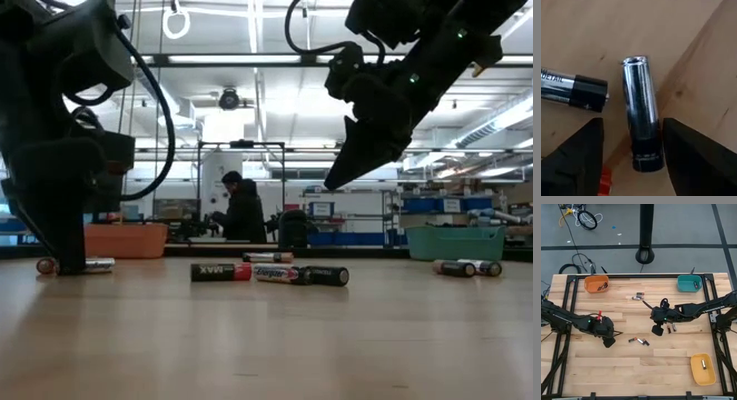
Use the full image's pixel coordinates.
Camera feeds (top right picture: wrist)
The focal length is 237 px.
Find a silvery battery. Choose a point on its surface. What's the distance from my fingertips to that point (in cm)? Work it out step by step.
Where the fingertips would meet: at (630, 129), depth ≈ 11.0 cm
Silvery battery: at (640, 112), depth ≈ 9.5 cm
Ahead = object depth - fingertip depth = 9.5 - 11.0 = -1.5 cm
Right of the fingertips ≈ 0.3 cm
Down from the fingertips ≈ -0.9 cm
Total distance = sqrt(ahead^2 + right^2 + down^2) = sqrt((-1.5)^2 + 0.3^2 + (-0.9)^2) = 1.8 cm
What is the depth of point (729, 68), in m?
0.110
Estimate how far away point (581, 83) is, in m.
0.095
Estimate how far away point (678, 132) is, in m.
0.087
